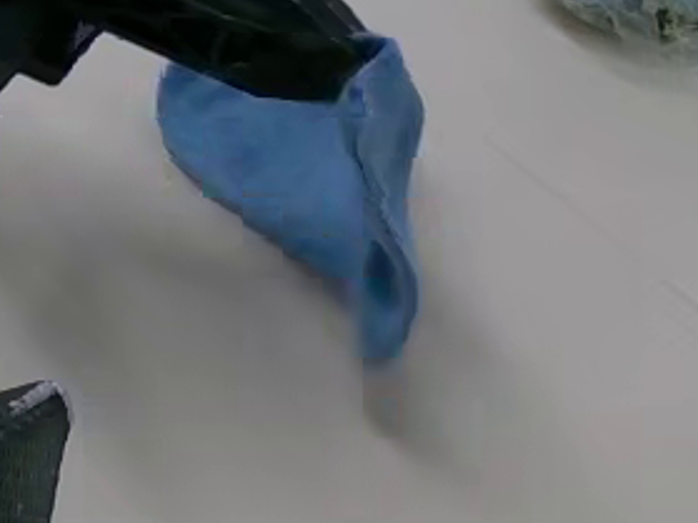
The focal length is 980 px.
* **the surface at (689, 88) camera range:** 456 millimeters
* **the surface at (6, 364) depth estimate:** 259 millimeters
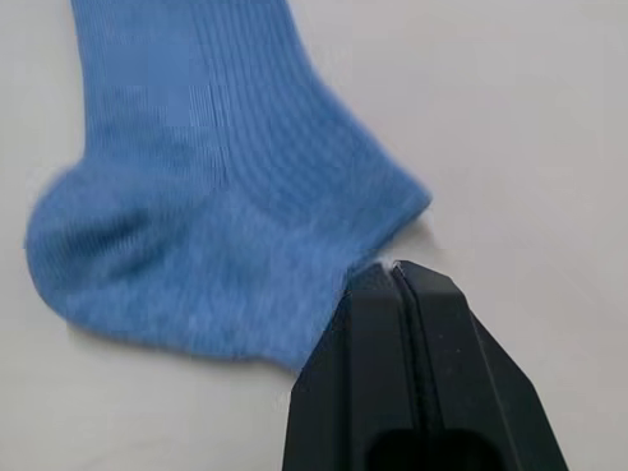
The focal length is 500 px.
* **the surface at (405, 273) camera range:** 82 millimeters
* **the surface at (225, 364) depth estimate:** 121 millimeters
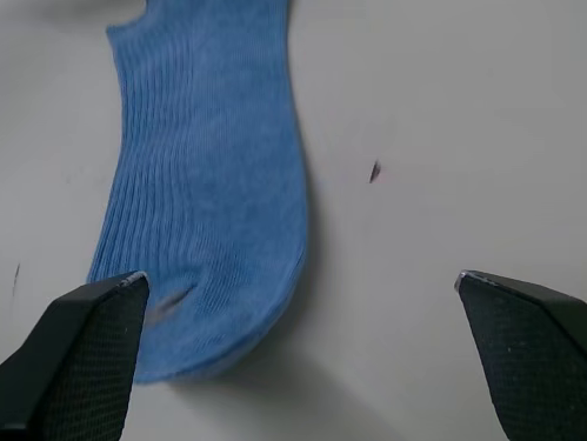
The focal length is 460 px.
* **the surface at (118, 201) camera range:** 174 millimeters
* **the surface at (189, 187) depth estimate:** 164 millimeters
